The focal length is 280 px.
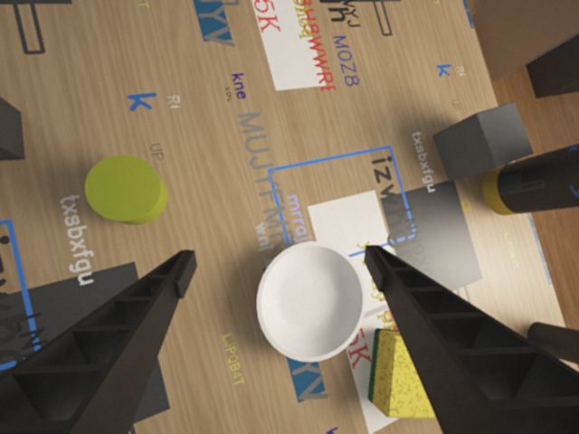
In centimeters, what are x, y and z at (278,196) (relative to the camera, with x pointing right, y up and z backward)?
(-0.9, 1.6, -22.1)

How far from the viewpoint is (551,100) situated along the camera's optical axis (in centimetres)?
170.5

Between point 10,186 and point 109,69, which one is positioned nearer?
point 10,186

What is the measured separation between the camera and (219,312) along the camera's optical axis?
0.199m

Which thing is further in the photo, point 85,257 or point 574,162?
point 574,162

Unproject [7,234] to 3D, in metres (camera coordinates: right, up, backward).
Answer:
(-0.171, -0.011, -0.170)

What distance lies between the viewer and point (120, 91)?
0.198 metres

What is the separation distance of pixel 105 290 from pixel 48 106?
0.127 metres

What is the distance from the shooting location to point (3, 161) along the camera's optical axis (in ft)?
0.571

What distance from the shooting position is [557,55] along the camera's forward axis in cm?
152.9

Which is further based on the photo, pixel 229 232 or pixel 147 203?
pixel 229 232

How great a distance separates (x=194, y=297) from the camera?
19.5 centimetres

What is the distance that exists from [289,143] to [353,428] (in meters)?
0.228

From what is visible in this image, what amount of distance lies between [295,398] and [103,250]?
0.169m

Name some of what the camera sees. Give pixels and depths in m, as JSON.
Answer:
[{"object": "block", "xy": [482, 142], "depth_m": 0.228}, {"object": "bowl", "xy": [311, 301], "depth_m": 0.214}, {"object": "cylinder", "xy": [126, 190], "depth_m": 0.166}]

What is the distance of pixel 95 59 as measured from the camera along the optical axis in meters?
0.196

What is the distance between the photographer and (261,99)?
0.743 feet

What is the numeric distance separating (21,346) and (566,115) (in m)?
2.534
